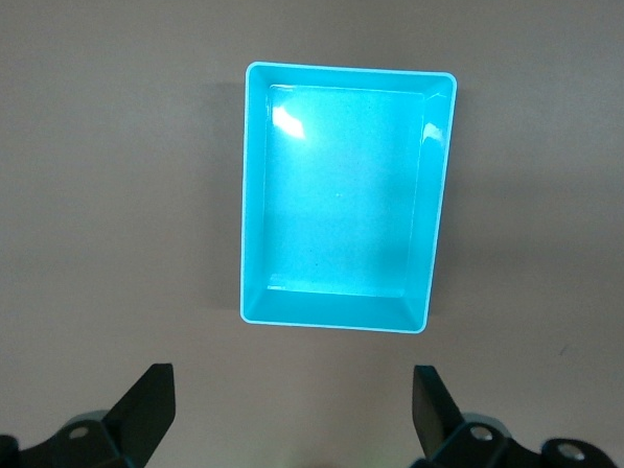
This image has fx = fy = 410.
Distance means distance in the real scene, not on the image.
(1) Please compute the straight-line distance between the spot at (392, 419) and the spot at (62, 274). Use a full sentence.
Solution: The Euclidean distance from the spot at (392, 419) to the spot at (62, 274) measures 575 millimeters.
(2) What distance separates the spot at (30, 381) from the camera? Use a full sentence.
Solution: The camera sees the spot at (30, 381) at a depth of 667 millimeters.
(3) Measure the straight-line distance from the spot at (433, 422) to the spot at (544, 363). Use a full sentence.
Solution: The 3D distance between the spot at (433, 422) and the spot at (544, 363) comes to 629 millimeters.
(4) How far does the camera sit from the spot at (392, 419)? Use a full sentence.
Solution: From where the picture was taken, the spot at (392, 419) is about 662 millimeters away.
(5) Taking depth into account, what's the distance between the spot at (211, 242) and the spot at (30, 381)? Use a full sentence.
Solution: The 3D distance between the spot at (211, 242) and the spot at (30, 381) comes to 392 millimeters.
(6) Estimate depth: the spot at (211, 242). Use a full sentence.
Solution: Relative to the camera, the spot at (211, 242) sits at a depth of 611 millimeters.
